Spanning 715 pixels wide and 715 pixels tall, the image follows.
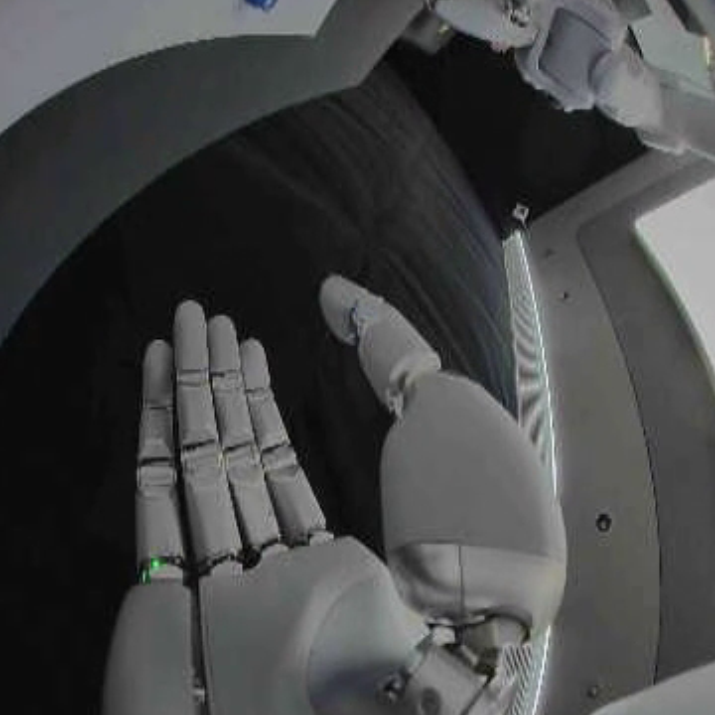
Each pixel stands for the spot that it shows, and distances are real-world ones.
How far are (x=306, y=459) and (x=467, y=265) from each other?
1.612 m

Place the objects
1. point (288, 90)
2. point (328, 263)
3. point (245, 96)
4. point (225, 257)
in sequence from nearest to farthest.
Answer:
point (245, 96)
point (288, 90)
point (225, 257)
point (328, 263)

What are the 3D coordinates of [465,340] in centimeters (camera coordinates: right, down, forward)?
(55.0, -7.5, 130.8)

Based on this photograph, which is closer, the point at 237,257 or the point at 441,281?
the point at 237,257

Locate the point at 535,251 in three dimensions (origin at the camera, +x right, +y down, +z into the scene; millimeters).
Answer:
(2170, -1065, 2812)

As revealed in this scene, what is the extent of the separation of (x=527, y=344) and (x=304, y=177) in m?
2.138

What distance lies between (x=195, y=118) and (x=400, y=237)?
40.30 inches

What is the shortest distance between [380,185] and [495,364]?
1077 millimetres

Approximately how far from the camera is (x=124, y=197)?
0.589 ft

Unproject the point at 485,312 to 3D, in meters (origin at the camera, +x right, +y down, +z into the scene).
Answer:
(0.865, -0.251, 1.703)

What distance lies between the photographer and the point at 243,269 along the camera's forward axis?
0.580 meters

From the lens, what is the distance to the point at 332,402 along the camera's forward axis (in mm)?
630

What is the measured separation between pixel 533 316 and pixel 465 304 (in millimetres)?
1395

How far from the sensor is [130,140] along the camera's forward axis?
140mm

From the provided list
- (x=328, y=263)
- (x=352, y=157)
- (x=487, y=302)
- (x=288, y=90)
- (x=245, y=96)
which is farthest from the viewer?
(x=487, y=302)

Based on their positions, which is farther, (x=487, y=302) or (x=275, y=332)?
(x=487, y=302)

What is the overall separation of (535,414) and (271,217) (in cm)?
188.7

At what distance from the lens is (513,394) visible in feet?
5.696

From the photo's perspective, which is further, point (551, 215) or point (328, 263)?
point (551, 215)

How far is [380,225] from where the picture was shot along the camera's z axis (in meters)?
1.054

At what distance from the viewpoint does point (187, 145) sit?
0.745 ft

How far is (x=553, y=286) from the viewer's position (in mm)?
2382

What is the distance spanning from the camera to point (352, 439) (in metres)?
0.632
